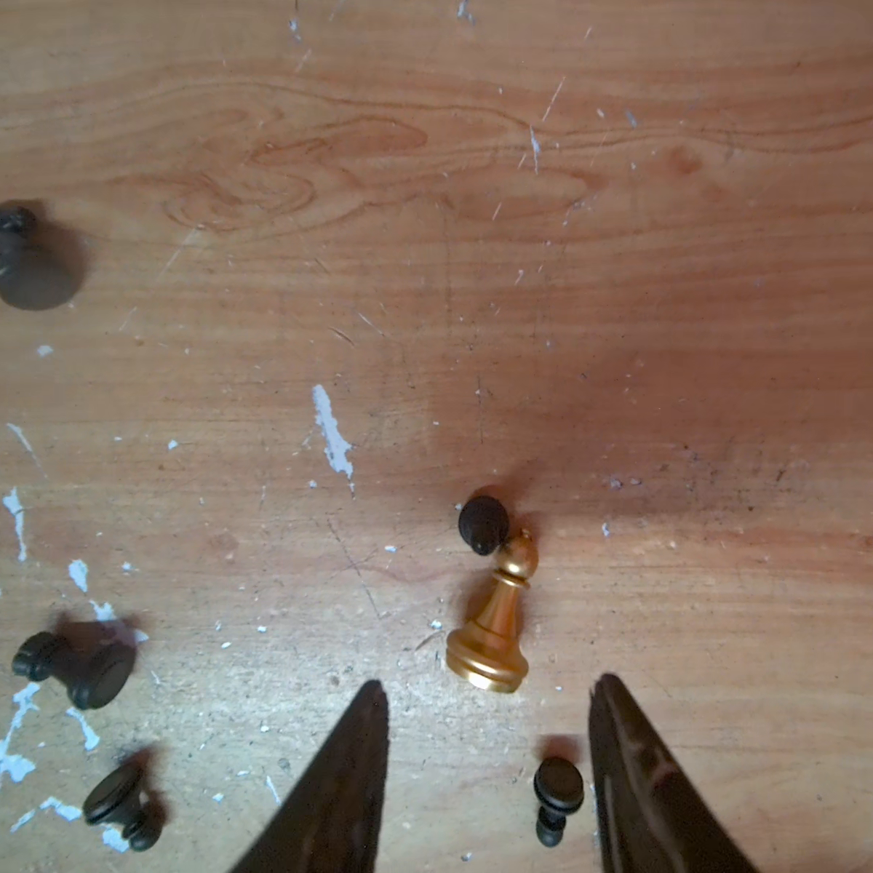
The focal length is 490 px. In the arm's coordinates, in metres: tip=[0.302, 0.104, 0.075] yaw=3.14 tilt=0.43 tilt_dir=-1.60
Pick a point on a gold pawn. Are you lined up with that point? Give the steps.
Gold pawn: at (487, 659)
Where the gripper would land: (493, 599)
Error right in the picture ≈ -0.002 m
Error up in the picture ≈ -0.013 m
Picture right, in the arm's axes = (cos(yaw), sin(yaw)) = (cos(3.14), sin(3.14)) = (-1.000, 0.002)
Picture up, in the arm's axes = (-sin(yaw), cos(yaw)) = (-0.002, -1.000)
Move = error right × picture right + error up × picture up = -0.002 × (-1.000, 0.002) + (-0.013) × (-0.002, -1.000) = (0.002, 0.013) m
Goal = tip + move = (0.302, 0.104) + (0.002, 0.013) = (0.304, 0.117) m
Length of the move = √(0.002² + 0.013²) = 0.013 m
Lined up (within 0.02 m)? 0.013 < 0.02, so yes
